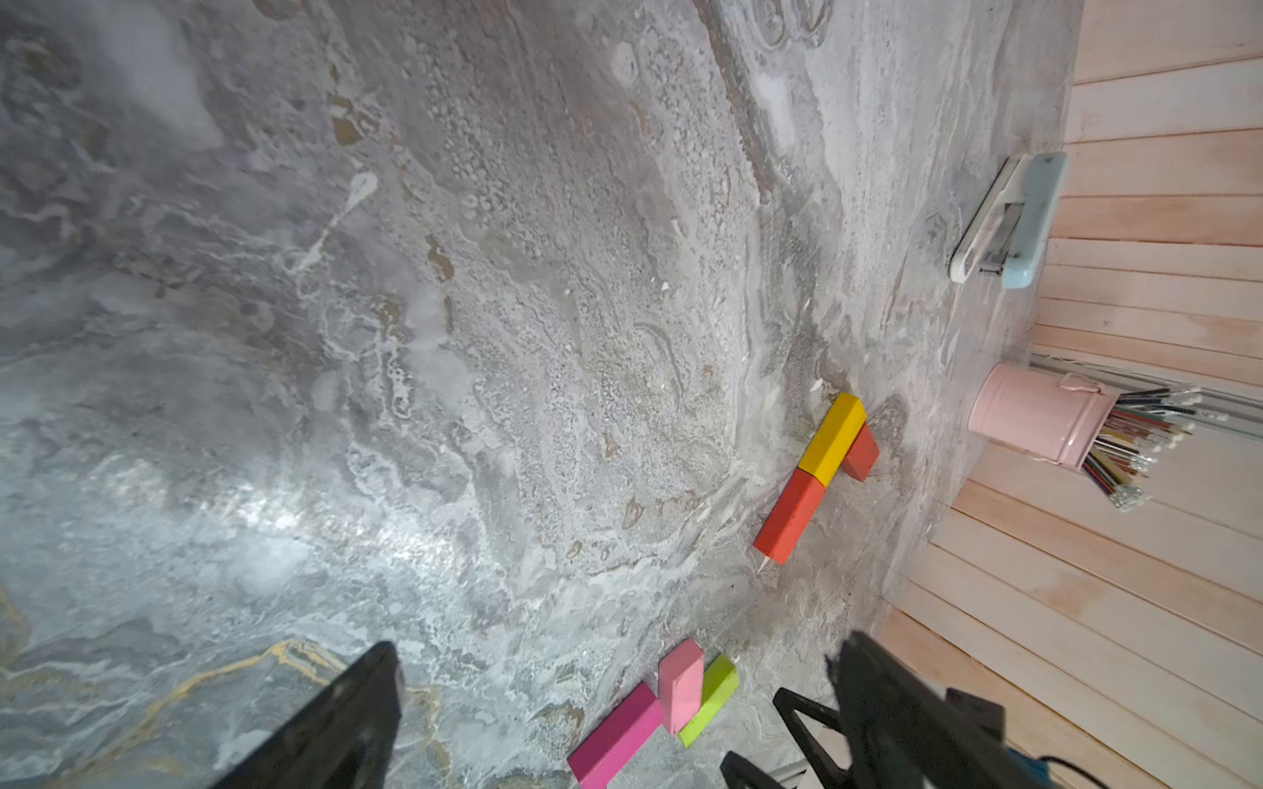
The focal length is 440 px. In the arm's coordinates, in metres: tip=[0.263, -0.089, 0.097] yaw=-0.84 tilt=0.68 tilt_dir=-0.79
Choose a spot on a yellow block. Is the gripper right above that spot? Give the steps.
Yellow block: at (844, 420)
Where the gripper would land: (471, 477)
Gap right in the picture ~ 0.246 m
Gap up in the picture ~ -0.051 m (measured parallel to the ground, though from here the point appears above the landing spot)
Picture right, in the arm's axes = (cos(yaw), sin(yaw)) = (cos(-0.84), sin(-0.84)) = (0.667, -0.745)
Picture up, in the arm's axes = (-sin(yaw), cos(yaw)) = (0.745, 0.667)
Move = gap right * picture right + gap up * picture up = 0.246 * (0.667, -0.745) + (-0.051) * (0.745, 0.667) = (0.126, -0.217) m
Goal = tip + move = (0.263, -0.089) + (0.126, -0.217) = (0.389, -0.306) m
Length of the move = sqrt(0.126**2 + (-0.217)**2) = 0.251 m
Lined up (within 0.02 m)? 0.251 >= 0.02, so no
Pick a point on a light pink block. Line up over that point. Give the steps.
Light pink block: at (681, 667)
Where the gripper would land: (471, 477)
Gap right in the picture ~ 0.106 m
Gap up in the picture ~ -0.173 m
Picture right, in the arm's axes = (cos(yaw), sin(yaw)) = (cos(-0.84), sin(-0.84)) = (0.667, -0.745)
Picture up, in the arm's axes = (-sin(yaw), cos(yaw)) = (0.745, 0.667)
Move = gap right * picture right + gap up * picture up = 0.106 * (0.667, -0.745) + (-0.173) * (0.745, 0.667) = (-0.058, -0.194) m
Goal = tip + move = (0.263, -0.089) + (-0.058, -0.194) = (0.205, -0.283) m
Length of the move = sqrt((-0.058)**2 + (-0.194)**2) = 0.202 m
Lined up before the move (within 0.02 m)? 0.202 >= 0.02, so no
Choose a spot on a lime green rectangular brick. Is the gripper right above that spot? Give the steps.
Lime green rectangular brick: at (721, 680)
Where the gripper would land: (471, 477)
Gap right in the picture ~ 0.150 m
Gap up in the picture ~ -0.223 m
Picture right, in the arm's axes = (cos(yaw), sin(yaw)) = (cos(-0.84), sin(-0.84)) = (0.667, -0.745)
Picture up, in the arm's axes = (-sin(yaw), cos(yaw)) = (0.745, 0.667)
Move = gap right * picture right + gap up * picture up = 0.150 * (0.667, -0.745) + (-0.223) * (0.745, 0.667) = (-0.066, -0.260) m
Goal = tip + move = (0.263, -0.089) + (-0.066, -0.260) = (0.197, -0.349) m
Length of the move = sqrt((-0.066)**2 + (-0.260)**2) = 0.268 m
Lined up (within 0.02 m)? 0.268 >= 0.02, so no
